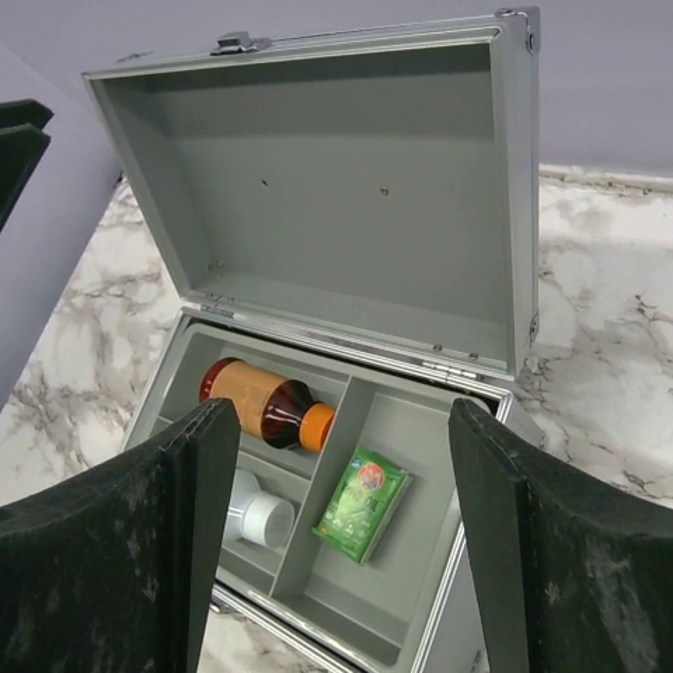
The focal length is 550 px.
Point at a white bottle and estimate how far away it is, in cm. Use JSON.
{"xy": [260, 518], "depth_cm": 31.9}
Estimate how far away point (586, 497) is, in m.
0.078
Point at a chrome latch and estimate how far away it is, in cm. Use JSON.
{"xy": [234, 42], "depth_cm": 24.6}
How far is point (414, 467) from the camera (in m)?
0.329
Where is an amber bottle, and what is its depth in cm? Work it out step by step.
Location: (278, 410)
Endpoints: (255, 435), (277, 375)
Size in pixels = sqrt((277 - 255)^2 + (435 - 375)^2) = 64 px
True size ≈ 4.0 cm
Depth = focal length * true size / size in pixels = 550 * 4.0 / 64 = 34.4 cm
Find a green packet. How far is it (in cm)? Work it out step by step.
Location: (372, 487)
Endpoints: (338, 549), (386, 460)
Size in pixels = sqrt((386 - 338)^2 + (549 - 460)^2) = 101 px
True size ≈ 5.7 cm
Depth = focal length * true size / size in pixels = 550 * 5.7 / 101 = 31.0 cm
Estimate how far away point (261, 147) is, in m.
0.318
